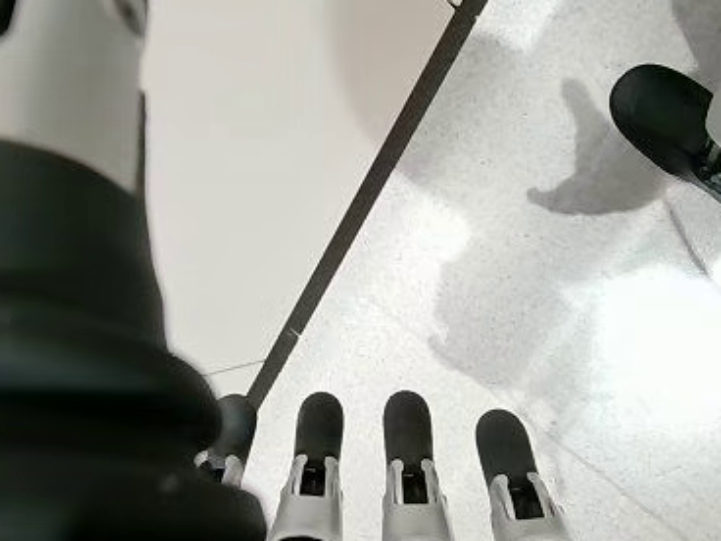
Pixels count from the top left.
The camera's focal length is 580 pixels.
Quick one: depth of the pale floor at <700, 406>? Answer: I'd estimate 22.3 in.
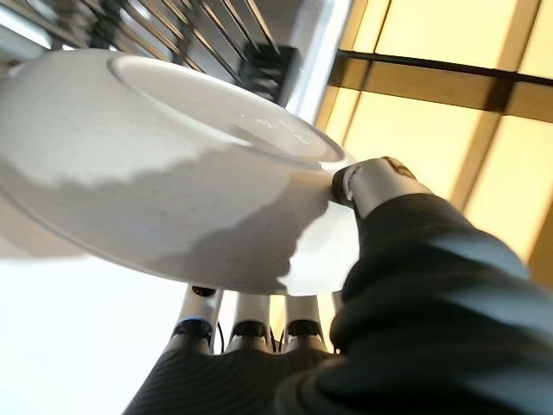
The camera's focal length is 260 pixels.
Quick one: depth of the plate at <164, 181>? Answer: I'd estimate 3.2 in.
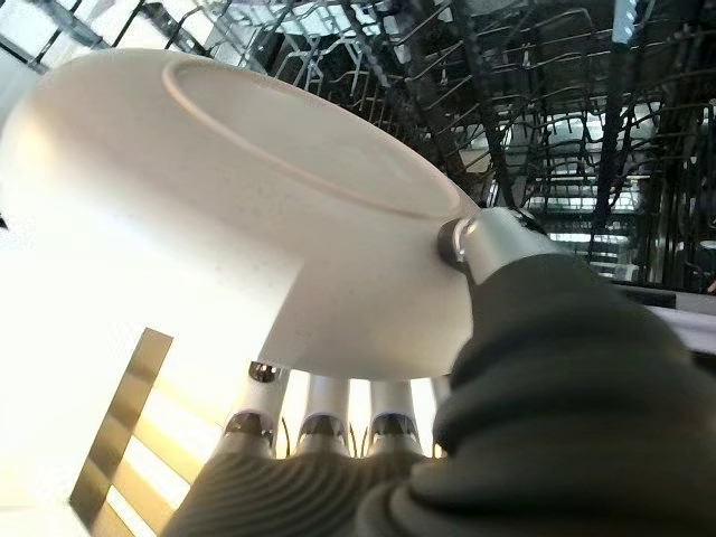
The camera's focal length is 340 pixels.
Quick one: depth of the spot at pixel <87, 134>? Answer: I'd estimate 3.2 in.
